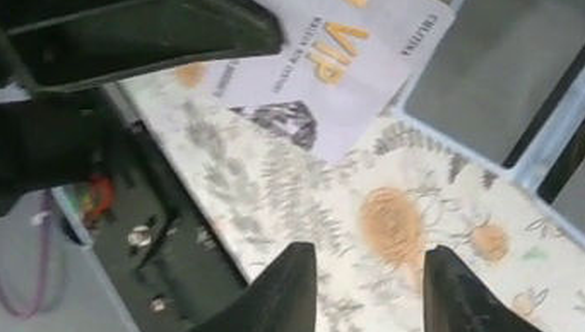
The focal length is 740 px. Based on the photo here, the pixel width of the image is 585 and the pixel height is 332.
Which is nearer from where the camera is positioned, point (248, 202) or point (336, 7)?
point (336, 7)

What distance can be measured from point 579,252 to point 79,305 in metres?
0.427

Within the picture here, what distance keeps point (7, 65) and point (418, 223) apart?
8.04 inches

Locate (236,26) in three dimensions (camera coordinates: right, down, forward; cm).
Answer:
(-1.6, -4.1, 21.9)

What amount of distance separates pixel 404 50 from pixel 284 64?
0.041 m

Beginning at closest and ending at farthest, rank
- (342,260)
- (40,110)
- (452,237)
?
(452,237) < (342,260) < (40,110)

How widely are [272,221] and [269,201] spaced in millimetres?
12

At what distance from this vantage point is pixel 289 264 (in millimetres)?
129

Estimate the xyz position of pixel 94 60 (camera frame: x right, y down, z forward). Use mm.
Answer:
(-61, -33, 238)

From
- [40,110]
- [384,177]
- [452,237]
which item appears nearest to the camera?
[452,237]

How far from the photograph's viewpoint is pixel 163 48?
23.1 centimetres

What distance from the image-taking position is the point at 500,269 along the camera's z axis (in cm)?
33.3

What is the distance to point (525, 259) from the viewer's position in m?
0.323

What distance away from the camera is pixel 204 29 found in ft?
0.732

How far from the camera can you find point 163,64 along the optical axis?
23.2cm

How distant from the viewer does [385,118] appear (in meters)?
0.366

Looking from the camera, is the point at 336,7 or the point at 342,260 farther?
the point at 342,260

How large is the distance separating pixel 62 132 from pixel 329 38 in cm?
33.5

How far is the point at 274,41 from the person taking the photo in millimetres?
220

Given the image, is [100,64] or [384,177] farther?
[384,177]

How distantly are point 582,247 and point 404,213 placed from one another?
98 millimetres

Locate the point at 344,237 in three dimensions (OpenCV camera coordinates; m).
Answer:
(0.029, 0.038, 0.398)

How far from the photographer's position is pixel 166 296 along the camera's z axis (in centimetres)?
51.8
